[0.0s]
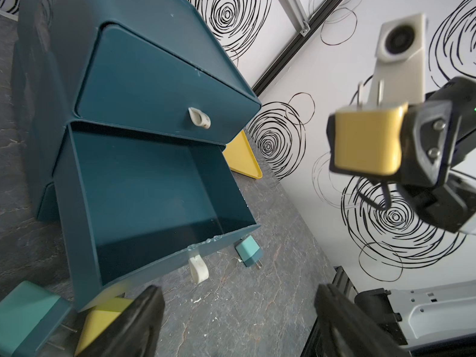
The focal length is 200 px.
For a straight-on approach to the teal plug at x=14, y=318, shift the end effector 0.18 metres to the left and 0.08 metres down.
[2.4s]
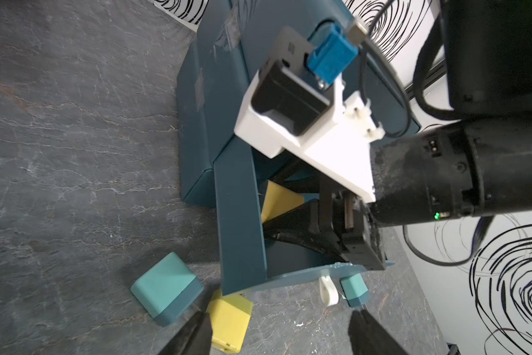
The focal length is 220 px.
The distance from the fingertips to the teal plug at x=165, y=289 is 0.14 metres.
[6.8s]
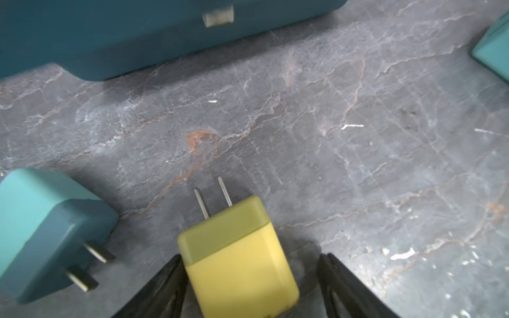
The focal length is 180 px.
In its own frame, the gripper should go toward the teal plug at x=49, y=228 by 0.09 metres to the left and 0.03 metres up.
